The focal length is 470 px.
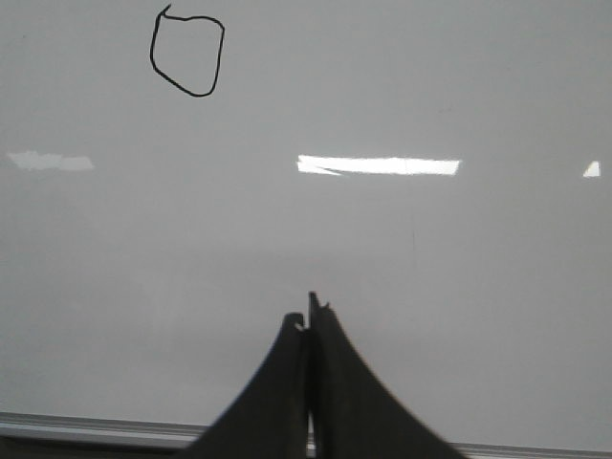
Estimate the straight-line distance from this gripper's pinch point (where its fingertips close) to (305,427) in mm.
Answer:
39

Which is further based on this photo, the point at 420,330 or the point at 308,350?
the point at 420,330

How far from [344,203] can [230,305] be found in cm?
11.8

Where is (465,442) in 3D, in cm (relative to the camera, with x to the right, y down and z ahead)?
(11.7, 16.1, 34.3)

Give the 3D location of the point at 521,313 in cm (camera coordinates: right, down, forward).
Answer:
(15.8, 6.8, 34.3)

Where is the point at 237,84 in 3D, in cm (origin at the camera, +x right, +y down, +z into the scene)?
(-5.0, -10.3, 36.3)

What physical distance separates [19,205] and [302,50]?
25.3 centimetres

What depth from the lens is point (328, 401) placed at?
0.077 metres

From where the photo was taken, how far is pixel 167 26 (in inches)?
14.45

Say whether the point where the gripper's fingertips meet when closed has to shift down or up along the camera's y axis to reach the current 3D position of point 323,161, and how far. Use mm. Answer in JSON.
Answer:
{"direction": "up", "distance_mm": 75}

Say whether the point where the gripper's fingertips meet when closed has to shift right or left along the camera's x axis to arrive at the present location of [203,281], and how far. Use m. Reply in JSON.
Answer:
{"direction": "left", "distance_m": 0.080}

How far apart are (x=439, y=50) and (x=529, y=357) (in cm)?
23.4

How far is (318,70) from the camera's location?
1.181ft

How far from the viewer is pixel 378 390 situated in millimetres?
78

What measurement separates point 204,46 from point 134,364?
25.4 cm

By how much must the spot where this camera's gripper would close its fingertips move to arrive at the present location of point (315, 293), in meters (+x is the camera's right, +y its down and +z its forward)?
(0.006, 0.024, 0.236)

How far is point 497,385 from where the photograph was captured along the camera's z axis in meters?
0.345

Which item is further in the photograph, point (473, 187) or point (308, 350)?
point (473, 187)

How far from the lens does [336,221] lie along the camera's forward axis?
1.161ft

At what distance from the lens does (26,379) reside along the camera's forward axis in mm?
379

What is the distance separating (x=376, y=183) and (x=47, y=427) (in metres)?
0.324

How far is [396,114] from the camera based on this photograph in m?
0.354

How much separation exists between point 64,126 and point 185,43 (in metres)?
0.115

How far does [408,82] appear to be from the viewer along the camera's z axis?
1.163ft

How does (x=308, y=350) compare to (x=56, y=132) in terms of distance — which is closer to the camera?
(x=308, y=350)
